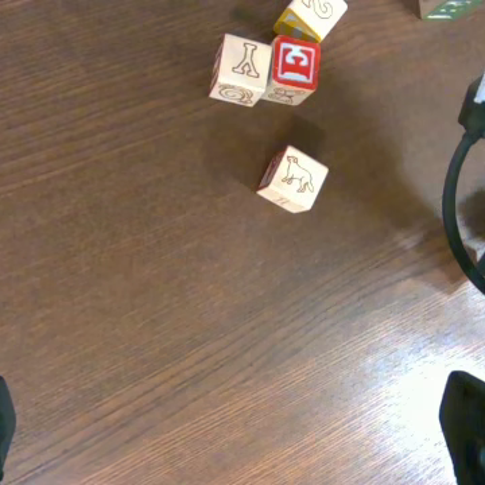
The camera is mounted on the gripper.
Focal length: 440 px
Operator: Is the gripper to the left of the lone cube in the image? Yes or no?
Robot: Yes
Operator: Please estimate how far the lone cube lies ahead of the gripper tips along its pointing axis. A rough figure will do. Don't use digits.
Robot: One hundred eighty-eight millimetres
